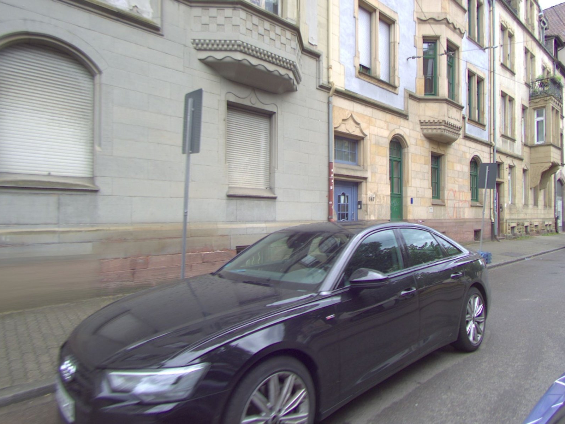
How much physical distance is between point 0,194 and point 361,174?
8.31m

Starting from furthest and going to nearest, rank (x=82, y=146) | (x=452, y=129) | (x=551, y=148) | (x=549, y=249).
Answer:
(x=551, y=148) → (x=549, y=249) → (x=452, y=129) → (x=82, y=146)

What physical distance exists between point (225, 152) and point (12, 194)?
367 cm

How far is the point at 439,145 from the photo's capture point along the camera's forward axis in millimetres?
13545

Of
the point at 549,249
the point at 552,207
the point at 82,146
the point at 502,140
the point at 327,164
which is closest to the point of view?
the point at 82,146

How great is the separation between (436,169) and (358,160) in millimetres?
5169

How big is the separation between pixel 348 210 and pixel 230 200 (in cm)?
425

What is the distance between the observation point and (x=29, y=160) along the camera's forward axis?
211 inches

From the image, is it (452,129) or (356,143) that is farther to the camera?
(452,129)

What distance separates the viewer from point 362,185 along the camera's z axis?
1062 cm

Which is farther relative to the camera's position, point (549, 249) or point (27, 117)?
point (549, 249)

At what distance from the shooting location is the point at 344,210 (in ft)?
33.7

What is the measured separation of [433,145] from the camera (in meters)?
13.2

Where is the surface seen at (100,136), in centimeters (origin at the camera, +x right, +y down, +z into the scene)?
(-303, -120, 584)

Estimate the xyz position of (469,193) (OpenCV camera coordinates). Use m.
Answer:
(8.22, -0.80, 15.30)

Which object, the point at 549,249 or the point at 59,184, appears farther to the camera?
the point at 549,249

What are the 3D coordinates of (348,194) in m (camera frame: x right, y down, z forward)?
(1.96, -0.51, 10.41)

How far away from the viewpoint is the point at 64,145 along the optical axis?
5655 mm

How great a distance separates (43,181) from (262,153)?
437cm

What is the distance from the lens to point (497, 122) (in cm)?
1747

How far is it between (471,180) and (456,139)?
12.5ft

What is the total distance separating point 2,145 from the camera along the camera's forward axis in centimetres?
514

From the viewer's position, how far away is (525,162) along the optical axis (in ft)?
66.6
